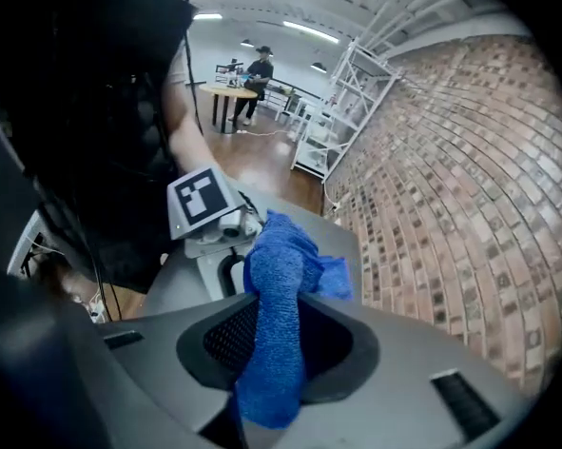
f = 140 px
- the point at <382, 228> z-depth: 79.7cm
- the point at <354, 198> z-depth: 127.9cm
- the point at <157, 304> z-depth: 31.9cm
- the point at <202, 229> z-depth: 15.7cm
- the point at <250, 182> z-depth: 189.3cm
- the point at <345, 161> z-depth: 182.6cm
- depth to the point at <351, 266>: 66.0cm
